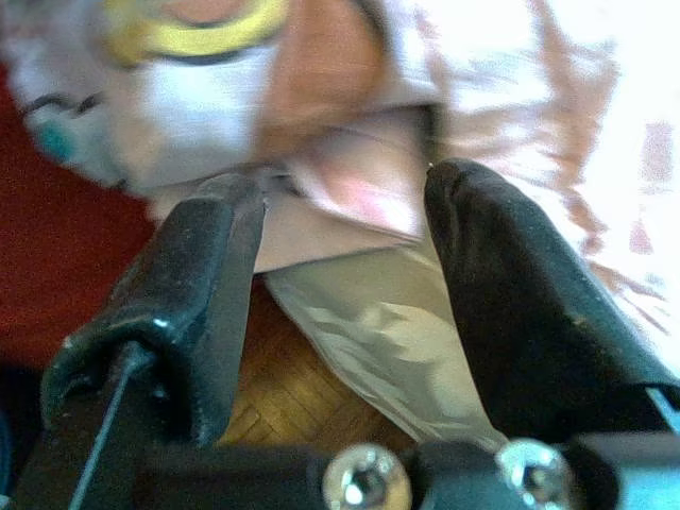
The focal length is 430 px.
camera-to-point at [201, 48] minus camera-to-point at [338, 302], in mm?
About -80 mm
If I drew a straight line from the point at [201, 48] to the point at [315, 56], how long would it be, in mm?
About 51 mm
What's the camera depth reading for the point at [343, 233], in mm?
About 242 mm
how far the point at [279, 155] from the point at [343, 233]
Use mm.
About 57 mm
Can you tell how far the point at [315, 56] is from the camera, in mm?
About 197 mm
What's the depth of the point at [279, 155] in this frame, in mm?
About 214 mm
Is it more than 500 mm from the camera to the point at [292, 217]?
No
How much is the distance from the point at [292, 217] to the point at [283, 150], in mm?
About 47 mm
